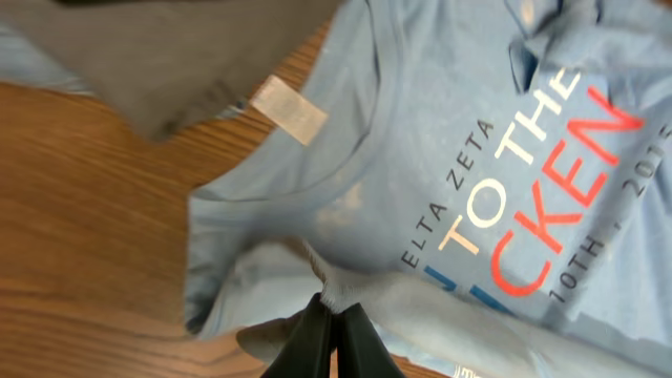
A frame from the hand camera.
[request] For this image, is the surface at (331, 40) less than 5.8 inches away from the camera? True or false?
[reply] False
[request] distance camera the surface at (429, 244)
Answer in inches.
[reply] I'd estimate 10.6 inches.
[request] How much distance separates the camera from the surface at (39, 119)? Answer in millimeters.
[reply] Depth: 217 millimeters.
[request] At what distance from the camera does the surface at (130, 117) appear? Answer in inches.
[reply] The depth is 6.6 inches.
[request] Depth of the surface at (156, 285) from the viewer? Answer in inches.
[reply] I'd estimate 9.3 inches.
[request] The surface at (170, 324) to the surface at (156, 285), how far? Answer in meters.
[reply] Around 0.031 meters.
